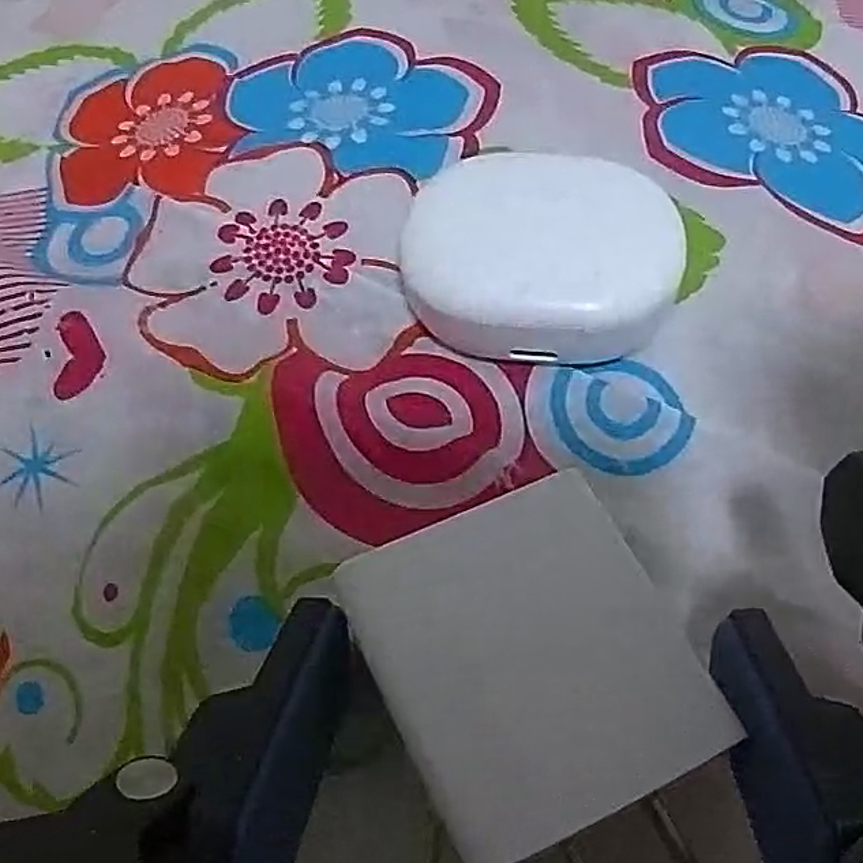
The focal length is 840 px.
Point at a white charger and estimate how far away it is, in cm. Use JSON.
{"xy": [525, 254], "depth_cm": 15.1}
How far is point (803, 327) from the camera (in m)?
0.17
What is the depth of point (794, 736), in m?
0.08
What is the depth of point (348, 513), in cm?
13.8
